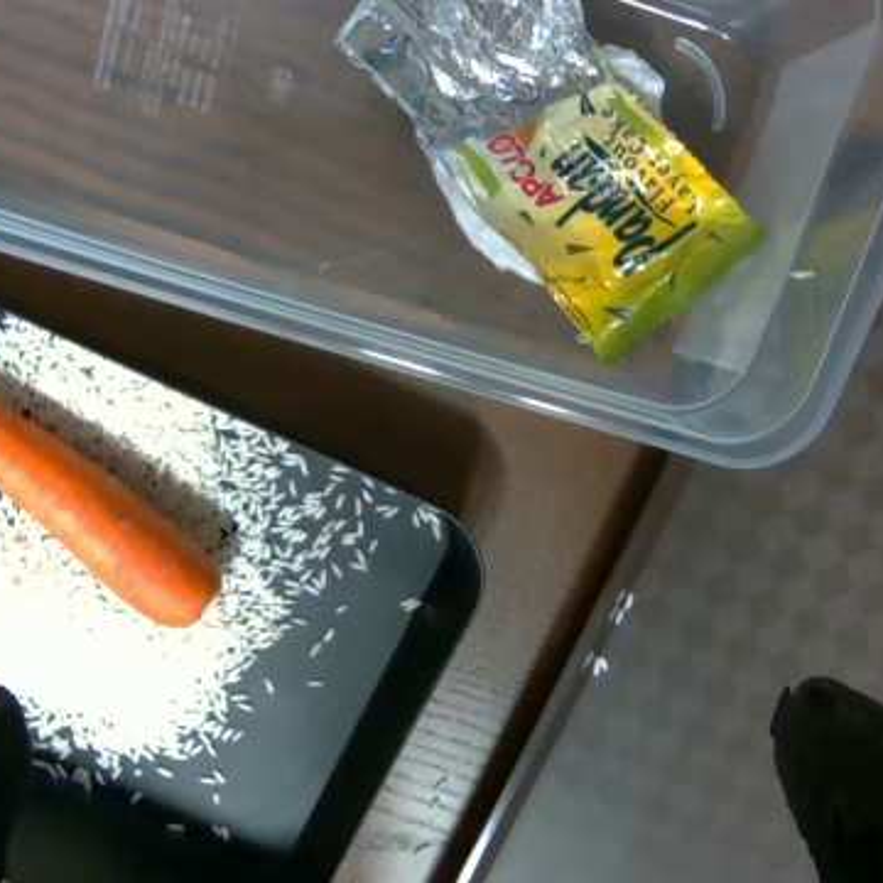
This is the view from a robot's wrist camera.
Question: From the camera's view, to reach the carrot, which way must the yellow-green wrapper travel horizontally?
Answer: Left

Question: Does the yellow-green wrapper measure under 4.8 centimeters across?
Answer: No

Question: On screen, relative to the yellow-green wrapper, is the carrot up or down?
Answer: Down

